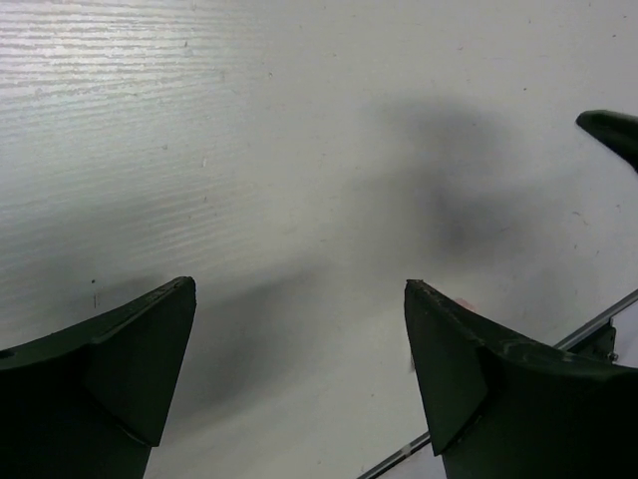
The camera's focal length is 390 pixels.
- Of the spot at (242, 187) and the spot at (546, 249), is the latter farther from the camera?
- yes
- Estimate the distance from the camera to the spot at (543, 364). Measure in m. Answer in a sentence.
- The distance between the camera and the spot at (543, 364) comes out to 0.068 metres.
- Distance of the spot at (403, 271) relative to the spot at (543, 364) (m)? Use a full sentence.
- The segment joining the spot at (543, 364) and the spot at (403, 271) has a length of 0.210 metres.
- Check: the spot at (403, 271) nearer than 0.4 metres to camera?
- yes
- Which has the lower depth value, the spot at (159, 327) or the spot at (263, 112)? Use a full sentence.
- Of the spot at (159, 327) and the spot at (263, 112), the shallower in depth is the spot at (159, 327).
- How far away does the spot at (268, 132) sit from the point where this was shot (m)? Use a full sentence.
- Seen from the camera, the spot at (268, 132) lies at a depth of 0.206 metres.
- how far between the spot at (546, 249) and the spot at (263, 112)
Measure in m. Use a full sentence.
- The spot at (546, 249) and the spot at (263, 112) are 0.308 metres apart.
